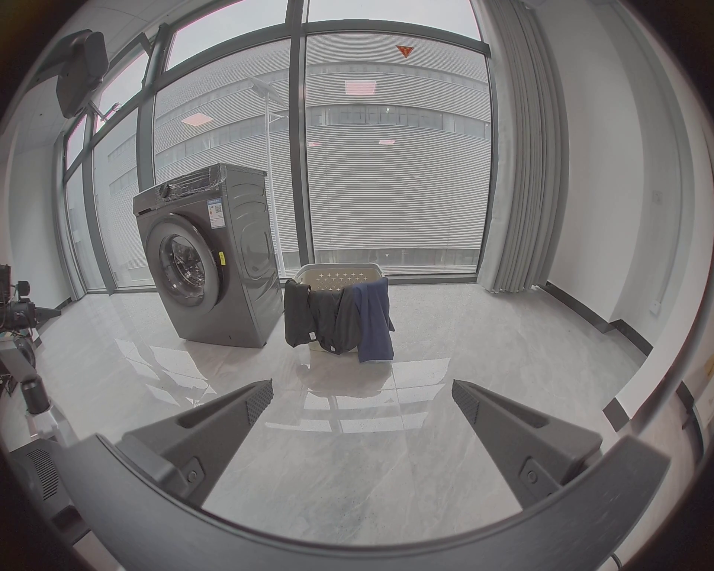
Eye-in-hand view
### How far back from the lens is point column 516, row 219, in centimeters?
108.5 cm

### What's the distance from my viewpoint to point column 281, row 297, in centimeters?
115.9 cm

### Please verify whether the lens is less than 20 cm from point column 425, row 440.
no

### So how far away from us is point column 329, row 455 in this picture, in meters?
0.462 m

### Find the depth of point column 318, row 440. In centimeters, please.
50.7 cm

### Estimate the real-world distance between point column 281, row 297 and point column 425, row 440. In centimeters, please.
104.6 cm

